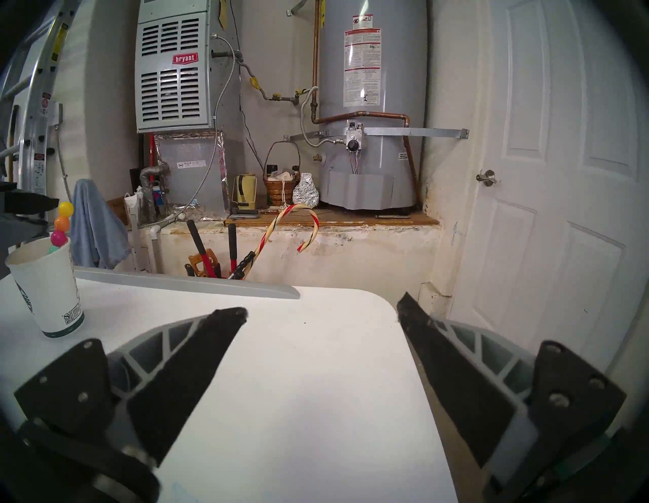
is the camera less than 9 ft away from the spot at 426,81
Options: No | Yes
Yes
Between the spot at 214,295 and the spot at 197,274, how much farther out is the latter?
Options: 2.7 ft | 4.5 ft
2.7 ft
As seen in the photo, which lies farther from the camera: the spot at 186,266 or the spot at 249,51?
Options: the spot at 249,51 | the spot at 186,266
the spot at 249,51
